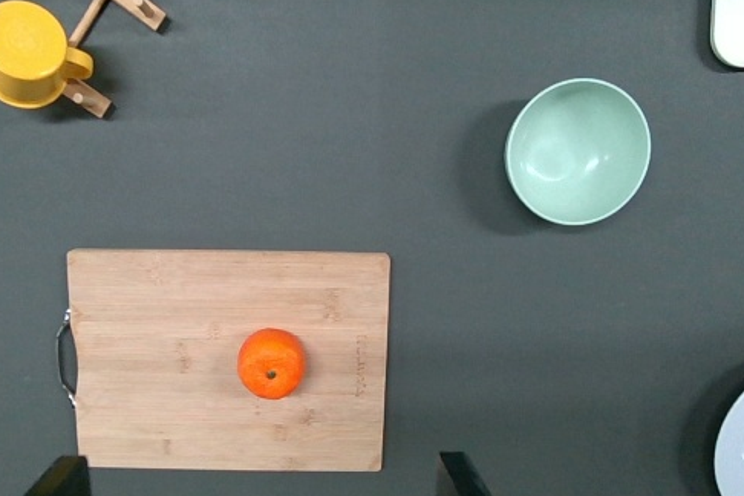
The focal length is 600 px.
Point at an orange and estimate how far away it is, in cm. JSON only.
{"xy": [273, 354], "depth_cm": 56.8}
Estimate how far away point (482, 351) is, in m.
0.635
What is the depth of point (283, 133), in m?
0.598
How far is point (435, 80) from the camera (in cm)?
59.0
